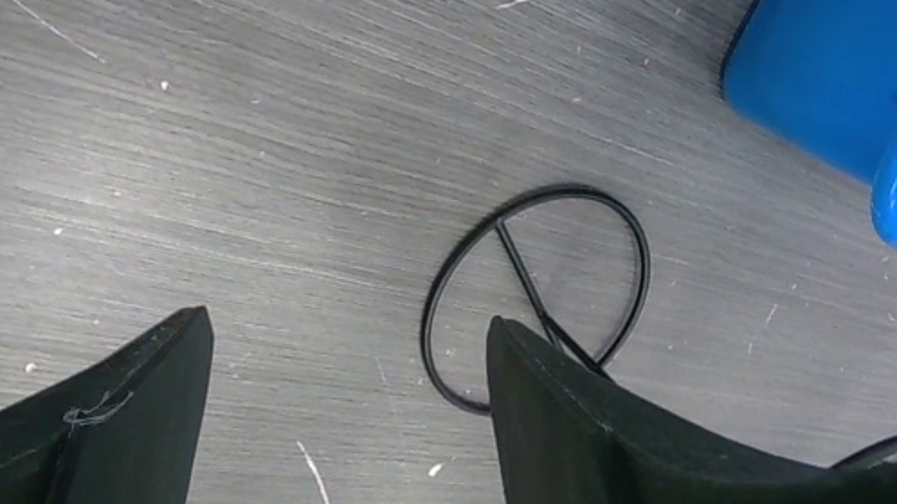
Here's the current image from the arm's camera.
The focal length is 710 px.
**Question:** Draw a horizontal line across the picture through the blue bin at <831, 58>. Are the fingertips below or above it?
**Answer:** The fingertips appear below the blue bin at <831, 58> in the picture.

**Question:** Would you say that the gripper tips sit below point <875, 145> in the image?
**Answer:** Yes.

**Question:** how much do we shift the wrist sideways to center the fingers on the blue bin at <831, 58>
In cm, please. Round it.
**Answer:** From here, 21 cm right.

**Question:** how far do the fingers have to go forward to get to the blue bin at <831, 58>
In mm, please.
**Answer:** Roughly 175 mm.

